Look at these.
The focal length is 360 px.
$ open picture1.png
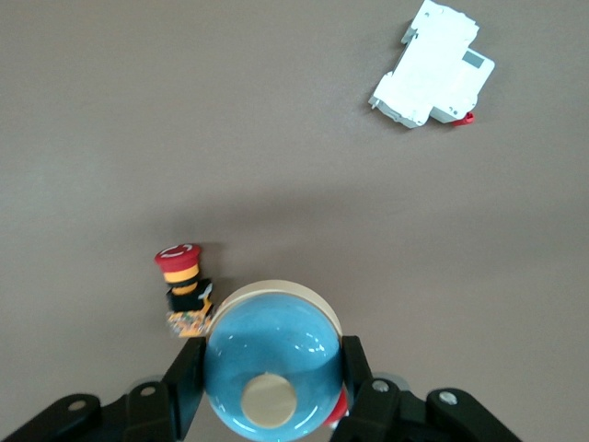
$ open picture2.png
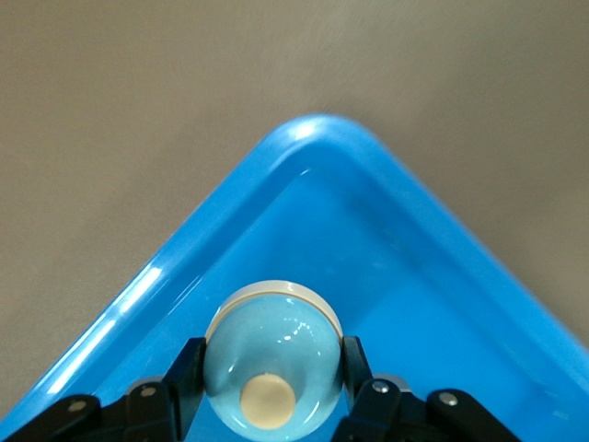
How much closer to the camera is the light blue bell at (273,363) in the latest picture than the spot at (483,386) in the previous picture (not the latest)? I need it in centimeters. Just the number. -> 20.0
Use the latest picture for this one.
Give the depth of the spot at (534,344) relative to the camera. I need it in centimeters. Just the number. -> 18.6
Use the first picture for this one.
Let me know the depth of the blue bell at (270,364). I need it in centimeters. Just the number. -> 13.0
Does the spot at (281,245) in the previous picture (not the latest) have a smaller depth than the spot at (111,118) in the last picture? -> no
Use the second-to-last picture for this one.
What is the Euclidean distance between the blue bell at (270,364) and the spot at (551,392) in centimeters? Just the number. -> 33.3
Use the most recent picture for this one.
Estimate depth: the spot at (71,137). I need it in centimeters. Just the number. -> 19.4
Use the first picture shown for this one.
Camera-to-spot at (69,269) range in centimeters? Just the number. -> 33.9
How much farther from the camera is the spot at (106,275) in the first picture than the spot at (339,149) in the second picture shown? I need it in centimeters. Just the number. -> 16.8
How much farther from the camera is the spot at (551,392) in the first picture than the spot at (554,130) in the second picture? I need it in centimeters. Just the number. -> 12.6
